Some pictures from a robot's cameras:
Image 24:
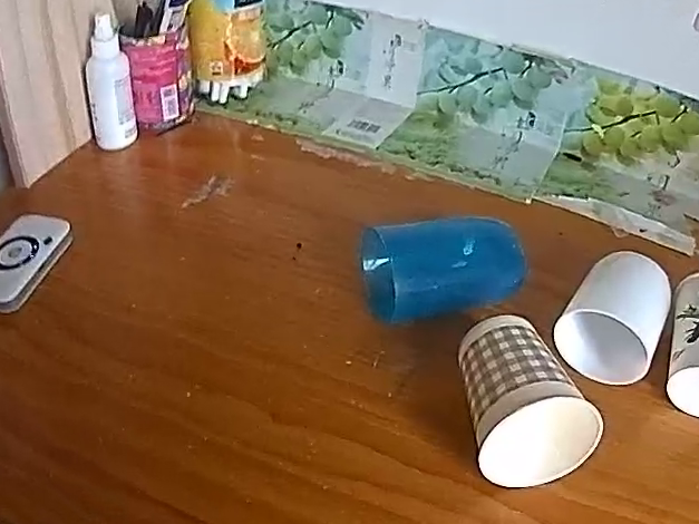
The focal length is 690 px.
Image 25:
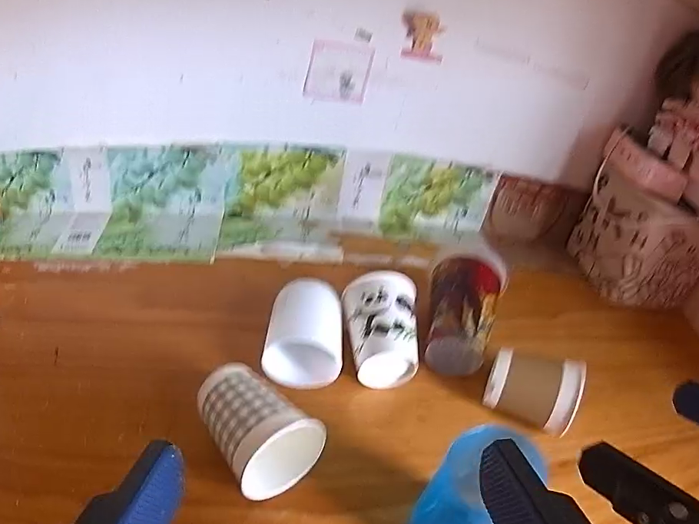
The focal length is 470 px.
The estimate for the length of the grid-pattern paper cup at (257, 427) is 10.0 cm.
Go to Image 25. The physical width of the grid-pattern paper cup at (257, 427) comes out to 6.1 cm.
